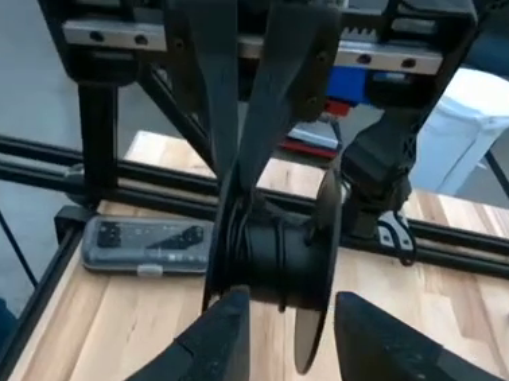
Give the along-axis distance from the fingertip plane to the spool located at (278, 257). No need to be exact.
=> 3 cm along the approach axis.
